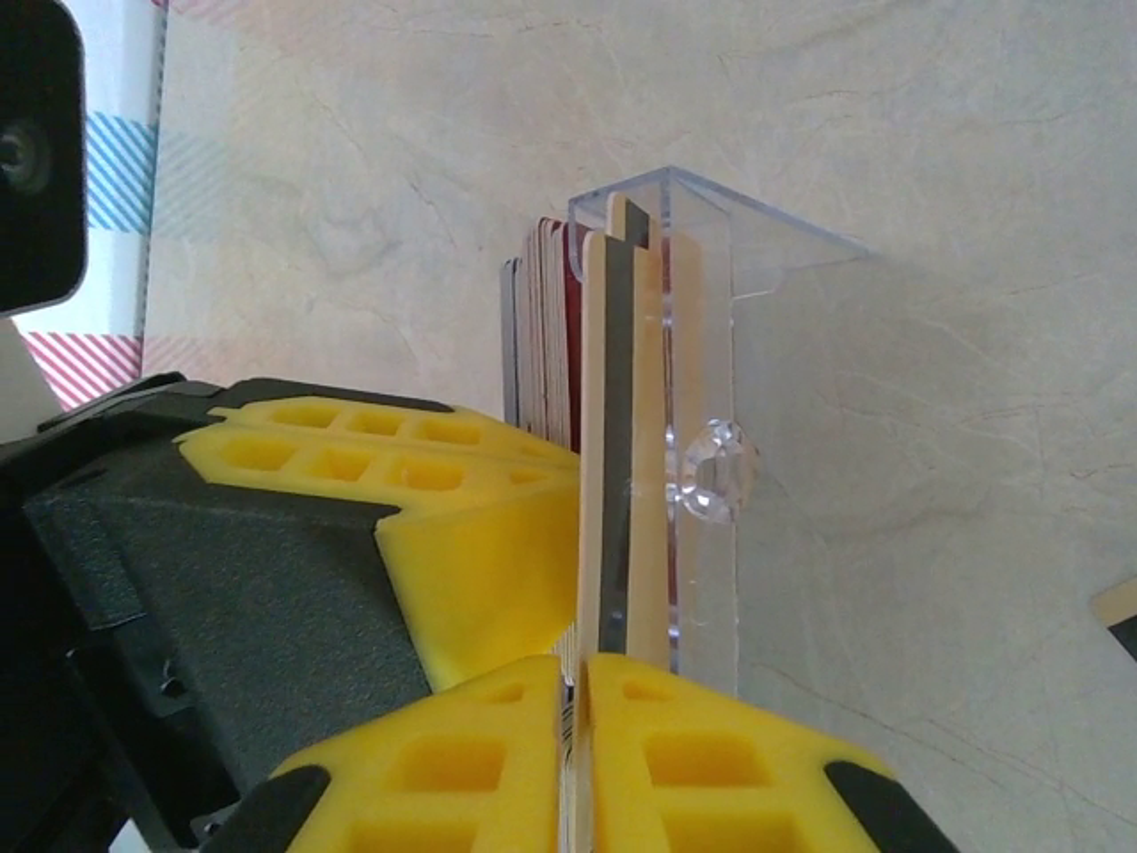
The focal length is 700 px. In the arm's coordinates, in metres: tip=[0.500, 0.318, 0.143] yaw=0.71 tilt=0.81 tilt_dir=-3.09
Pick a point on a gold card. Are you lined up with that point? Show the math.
Gold card: at (608, 462)
Going straight down, the gripper lands at: (867, 555)
Offset right in the image ≈ 0.005 m (measured parallel to the ground, though from here the point appears left of the landing spot)
Offset up in the image ≈ 0.030 m
Image right, in the arm's axes = (cos(yaw), sin(yaw)) = (cos(0.71), sin(0.71)) = (0.758, 0.652)
Image up, in the arm's axes = (-sin(yaw), cos(yaw)) = (-0.652, 0.758)
Move = offset right × image right + offset up × image up = 0.005 × (0.758, 0.652) + 0.030 × (-0.652, 0.758) = (-0.016, 0.026) m
Target = tip + move = (0.500, 0.318) + (-0.016, 0.026) = (0.484, 0.344) m
Length of the move = √((-0.016)² + 0.026²) = 0.031 m
Lined up (within 0.02 m)? 0.031 ≥ 0.02, so no
